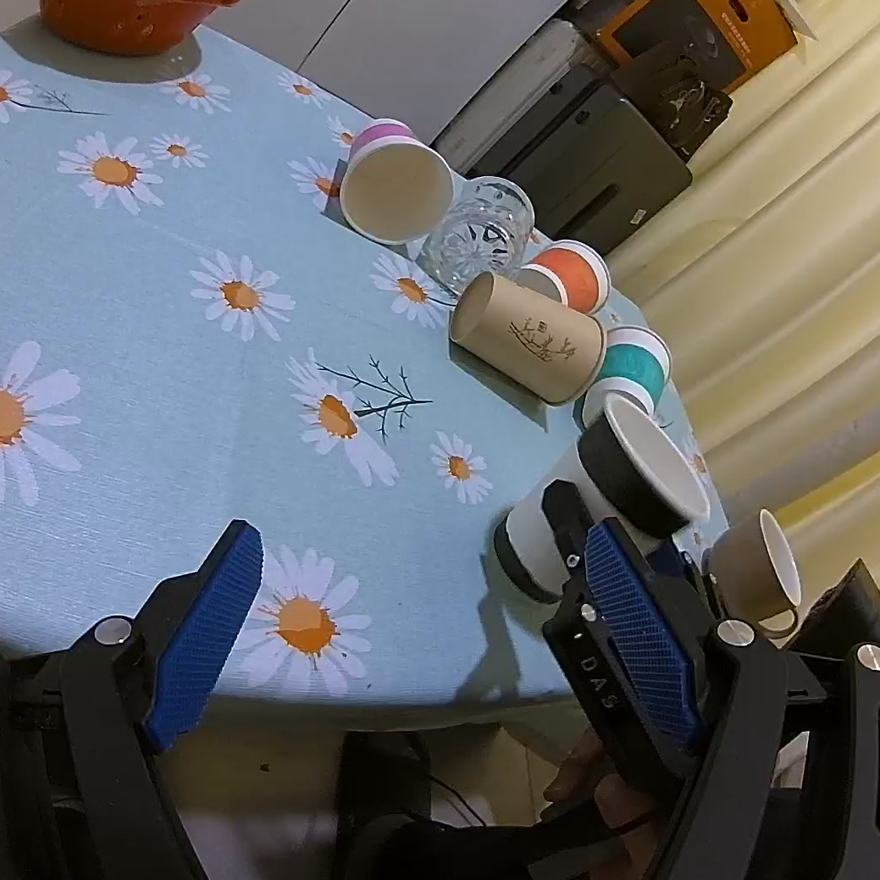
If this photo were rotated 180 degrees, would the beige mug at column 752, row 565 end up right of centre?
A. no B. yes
A.
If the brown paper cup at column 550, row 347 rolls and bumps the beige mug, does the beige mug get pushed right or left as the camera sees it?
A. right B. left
A.
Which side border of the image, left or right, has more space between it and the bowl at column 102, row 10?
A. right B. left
A.
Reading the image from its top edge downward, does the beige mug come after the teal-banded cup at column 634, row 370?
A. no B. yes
B.
